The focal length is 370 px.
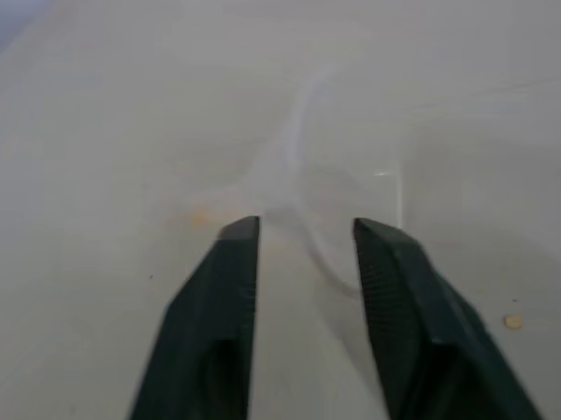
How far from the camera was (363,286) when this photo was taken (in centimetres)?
8.5

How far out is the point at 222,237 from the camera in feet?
0.257

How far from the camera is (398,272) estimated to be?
69 millimetres

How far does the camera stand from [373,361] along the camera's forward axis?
0.072m

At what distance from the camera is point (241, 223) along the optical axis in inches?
3.24

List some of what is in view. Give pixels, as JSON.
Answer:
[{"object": "funnel", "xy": [342, 192]}]

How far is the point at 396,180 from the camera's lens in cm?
13.7

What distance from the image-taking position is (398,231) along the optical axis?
84 mm
